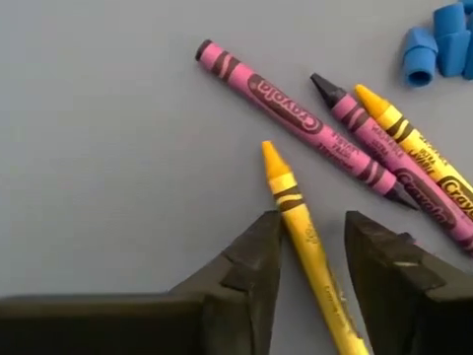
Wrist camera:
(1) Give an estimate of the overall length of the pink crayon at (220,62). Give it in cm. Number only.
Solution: 8.9
